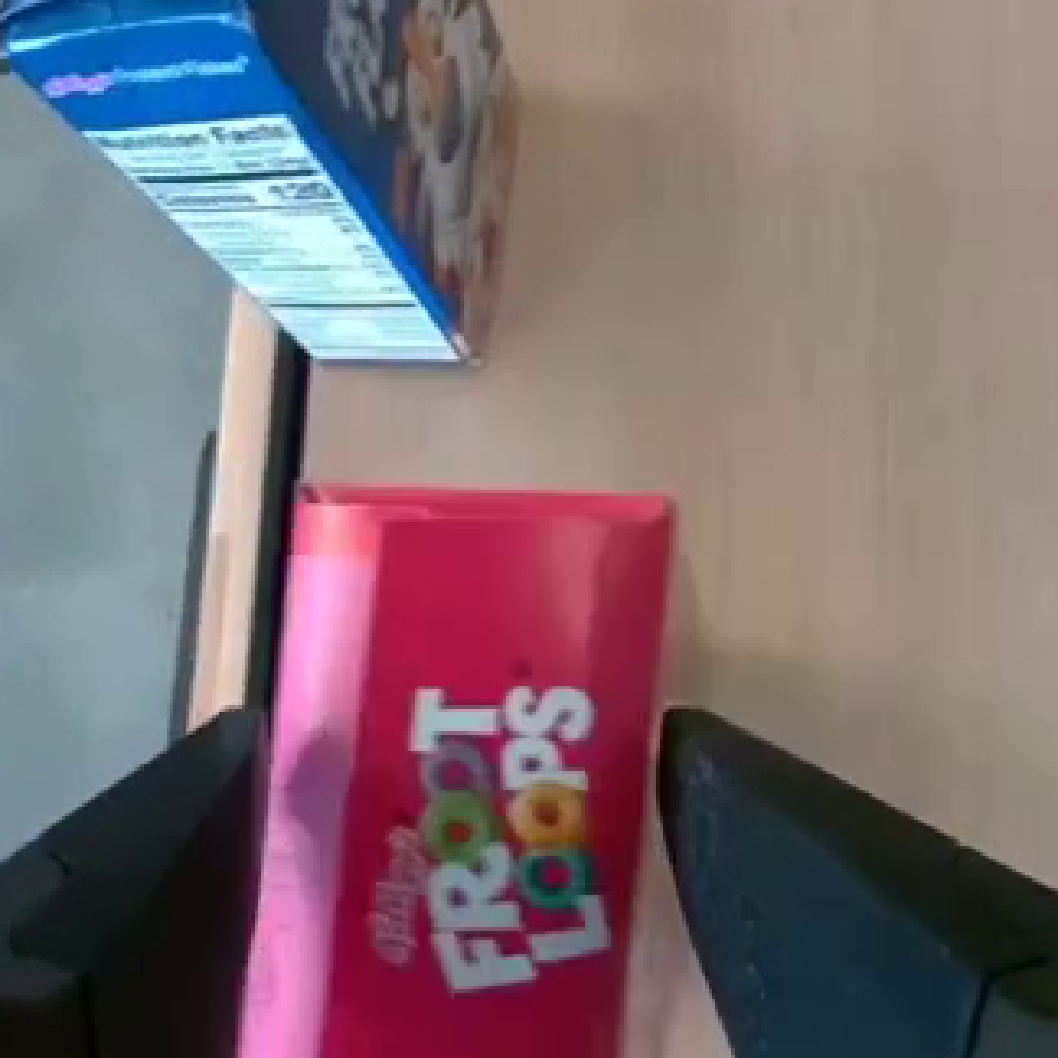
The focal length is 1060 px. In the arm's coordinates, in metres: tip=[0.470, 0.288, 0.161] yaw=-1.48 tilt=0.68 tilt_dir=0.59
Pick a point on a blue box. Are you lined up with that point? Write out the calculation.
Blue box: pixel (279, 145)
Going straight down, the gripper lands at: (481, 762)
Gap right in the picture: about -0.032 m
Gap up in the picture: about 0.091 m
Picture right, in the arm's axes = (cos(yaw), sin(yaw)) = (cos(-1.48), sin(-1.48)) = (0.091, -0.996)
Picture up, in the arm's axes = (-sin(yaw), cos(yaw)) = (0.996, 0.091)
Move = gap right * picture right + gap up * picture up = -0.032 * (0.091, -0.996) + 0.091 * (0.996, 0.091) = (0.088, 0.040) m
New position = tip + move = (0.470, 0.288) + (0.088, 0.040) = (0.558, 0.328) m
Length of the move = sqrt(0.088^2 + 0.040^2) = 0.097 m
Lined up (within 0.02 m)? 0.097 >= 0.02, so no
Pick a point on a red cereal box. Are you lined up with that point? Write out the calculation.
Red cereal box: pixel (471, 814)
Going straight down, the gripper lands at: (481, 762)
Gap right in the picture: about 0.001 m
Gap up in the picture: about -0.005 m
Picture right, in the arm's axes = (cos(yaw), sin(yaw)) = (cos(-1.48), sin(-1.48)) = (0.091, -0.996)
Picture up, in the arm's axes = (-sin(yaw), cos(yaw)) = (0.996, 0.091)
Move = gap right * picture right + gap up * picture up = 0.001 * (0.091, -0.996) + (-0.005) * (0.996, 0.091) = (-0.005, -0.001) m
New position = tip + move = (0.470, 0.288) + (-0.005, -0.001) = (0.465, 0.287) m
Length of the move = sqrt((-0.005)^2 + (-0.001)^2) = 0.005 m
Lined up (within 0.02 m)? 0.005 < 0.02, so yes
